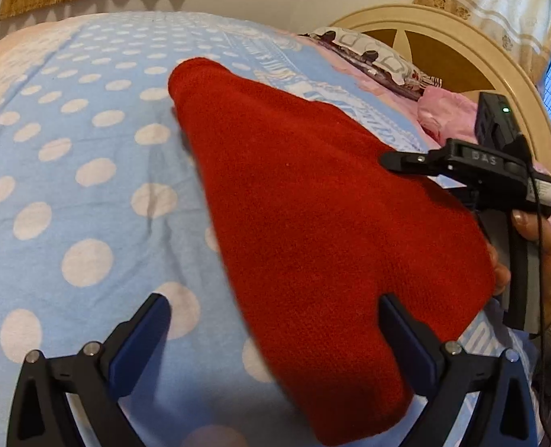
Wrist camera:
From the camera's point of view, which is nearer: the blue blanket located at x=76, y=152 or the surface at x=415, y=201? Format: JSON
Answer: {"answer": "blue blanket located at x=76, y=152"}
